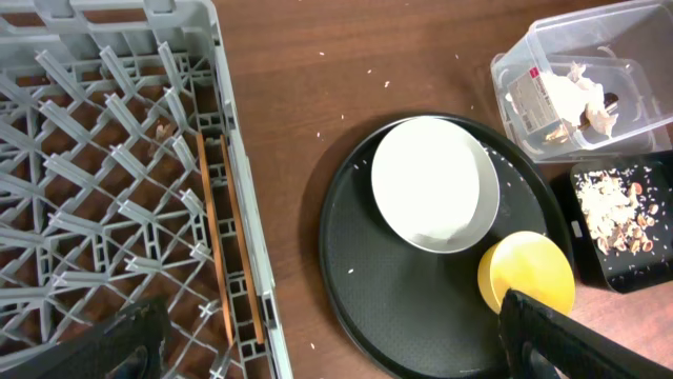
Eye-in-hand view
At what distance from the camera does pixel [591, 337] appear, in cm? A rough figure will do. 7 centimeters.
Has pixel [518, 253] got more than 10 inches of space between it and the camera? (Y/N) Y
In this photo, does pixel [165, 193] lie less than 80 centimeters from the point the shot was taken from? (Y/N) Y
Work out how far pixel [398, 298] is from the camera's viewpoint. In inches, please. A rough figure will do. The depth is 17 inches.
